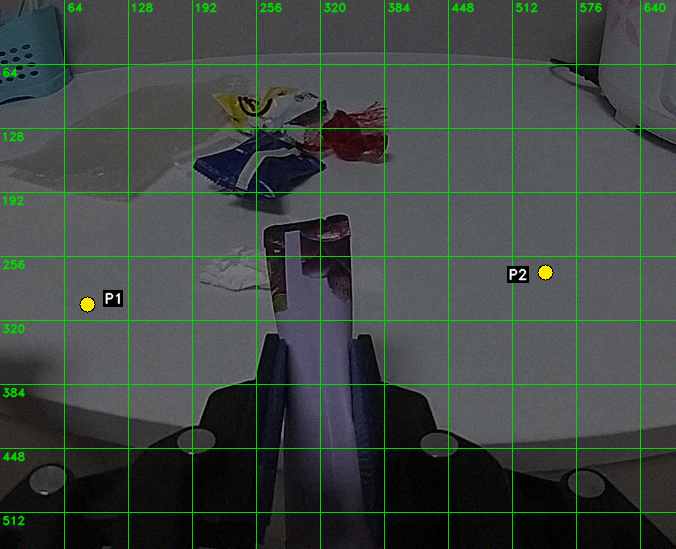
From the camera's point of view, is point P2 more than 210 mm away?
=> Yes.
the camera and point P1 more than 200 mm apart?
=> Yes.
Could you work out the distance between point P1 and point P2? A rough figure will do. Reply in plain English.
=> The distance is about 288 mm.
